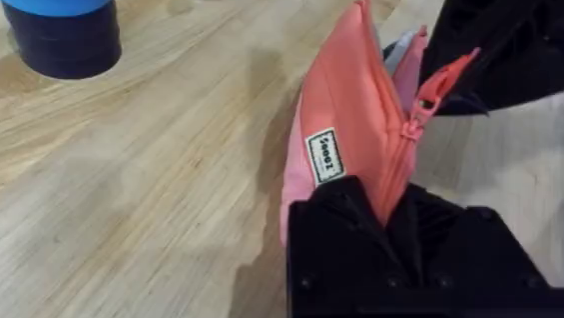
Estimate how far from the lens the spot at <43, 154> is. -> 24cm
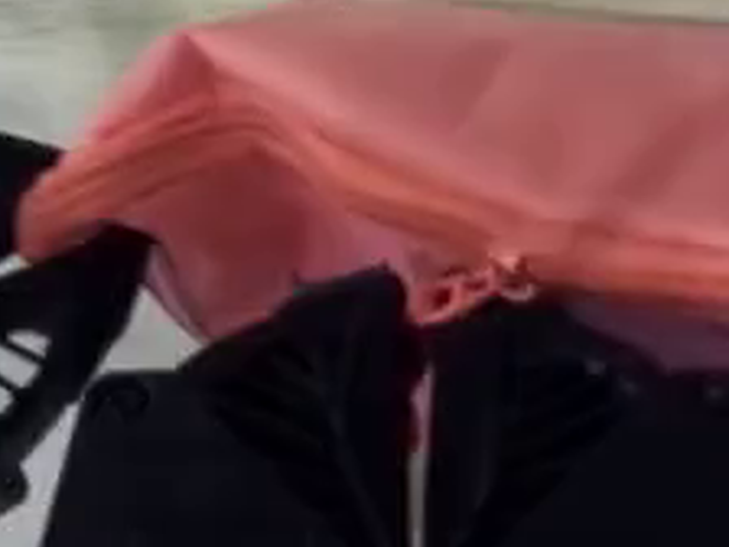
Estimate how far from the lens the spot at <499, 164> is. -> 20cm
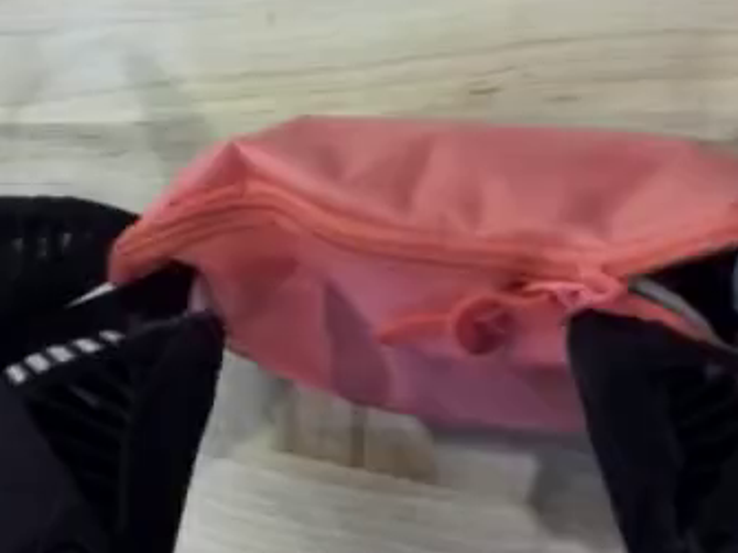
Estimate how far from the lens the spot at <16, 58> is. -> 41cm
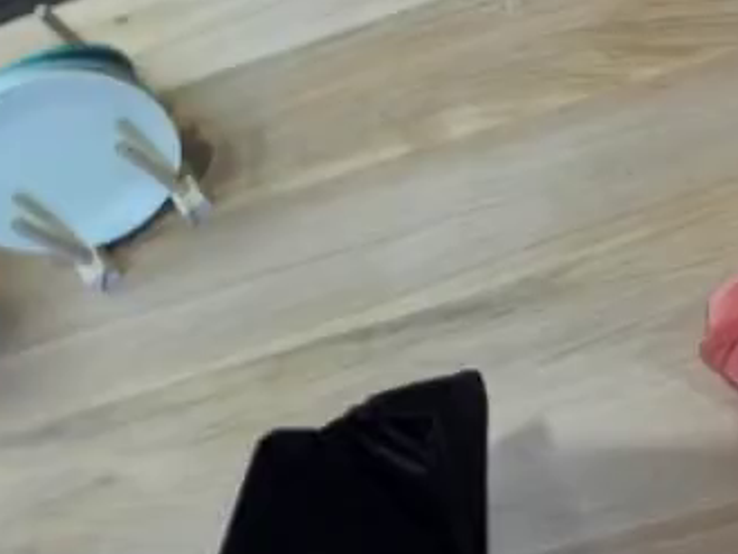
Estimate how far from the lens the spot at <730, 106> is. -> 42cm
